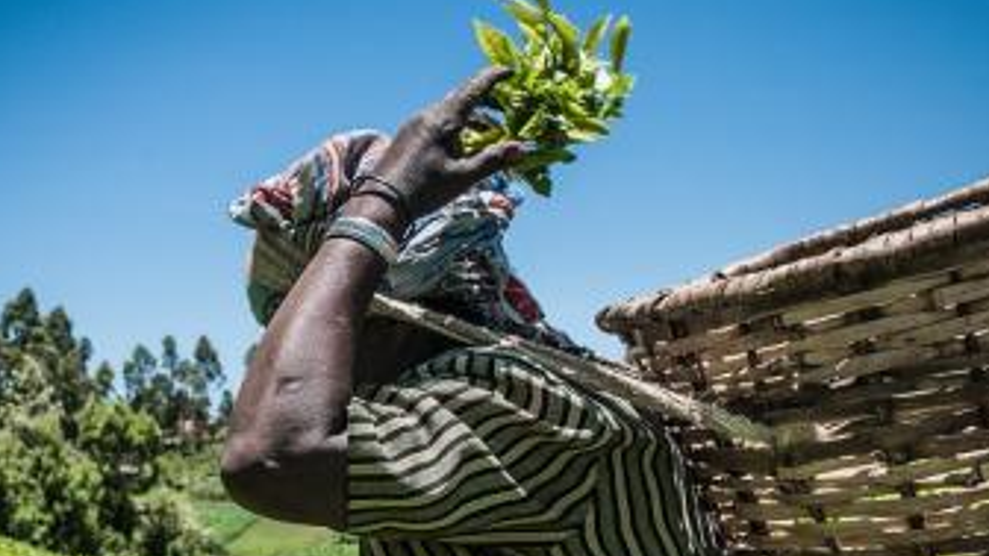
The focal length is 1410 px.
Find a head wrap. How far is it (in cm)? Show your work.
Location: (422, 260)
Edge pixels: (234, 201), (578, 348)
Apparent size = sqrt((578 - 234)^2 + (348 - 201)^2) = 374 px
True size: about 32.8 cm
Depth = focal length * true size / apparent size = 1410 * 32.8 / 374 = 123.7 cm
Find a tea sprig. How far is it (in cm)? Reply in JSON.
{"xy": [551, 80], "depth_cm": 132.6}
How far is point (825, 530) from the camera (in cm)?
103.9
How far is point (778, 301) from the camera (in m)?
1.010
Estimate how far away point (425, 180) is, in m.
1.128
